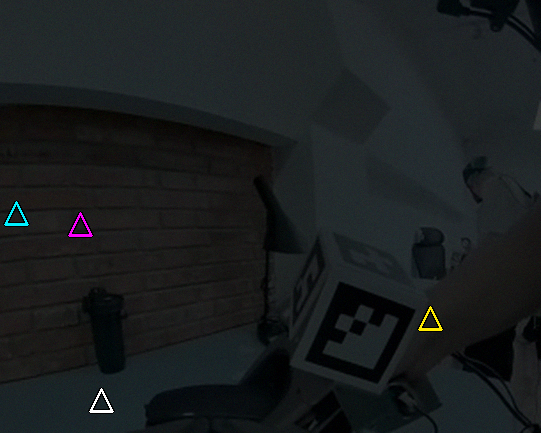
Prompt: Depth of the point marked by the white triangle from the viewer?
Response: 0.371 meters

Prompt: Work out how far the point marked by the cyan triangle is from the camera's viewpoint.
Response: 0.447 meters

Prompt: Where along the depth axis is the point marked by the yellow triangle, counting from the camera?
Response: 0.188 meters

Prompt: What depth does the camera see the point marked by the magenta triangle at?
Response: 0.554 meters

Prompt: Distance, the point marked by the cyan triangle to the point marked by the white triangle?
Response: 0.465 meters

